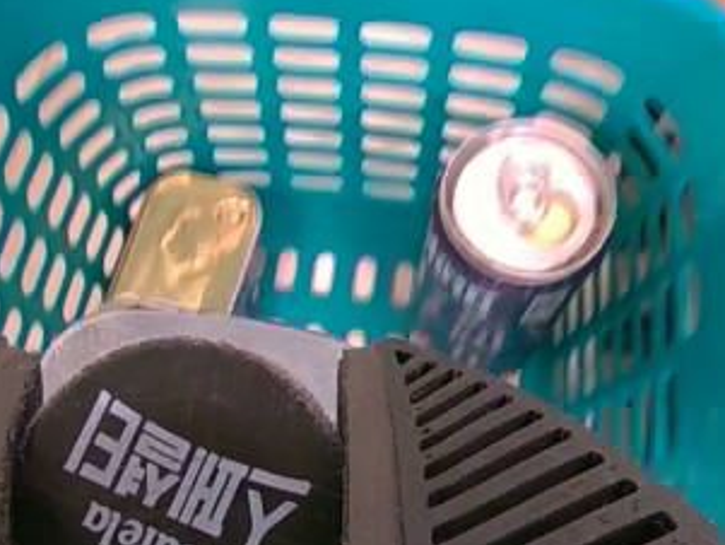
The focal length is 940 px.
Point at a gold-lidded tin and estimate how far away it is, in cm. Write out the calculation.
Pixel: (193, 244)
Opposite edges: (131, 235), (255, 255)
Size in pixels = √((255 − 131)² + (255 − 235)²) = 126 px
Real size ≈ 5.7 cm
Distance from the camera = focal length × real size / size in pixels = 940 × 5.7 / 126 = 42.5 cm
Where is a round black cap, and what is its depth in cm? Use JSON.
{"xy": [177, 490], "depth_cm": 10.5}
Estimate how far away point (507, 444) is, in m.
0.10
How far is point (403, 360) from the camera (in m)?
0.12
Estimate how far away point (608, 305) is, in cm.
34.9
